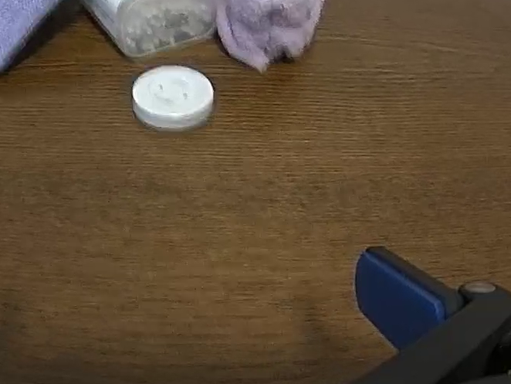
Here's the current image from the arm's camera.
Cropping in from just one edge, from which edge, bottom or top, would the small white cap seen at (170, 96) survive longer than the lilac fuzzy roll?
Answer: Top.
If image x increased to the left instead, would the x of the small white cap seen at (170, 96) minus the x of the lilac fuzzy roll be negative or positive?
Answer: Positive.
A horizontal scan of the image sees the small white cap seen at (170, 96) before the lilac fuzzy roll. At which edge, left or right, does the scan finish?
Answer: Right.
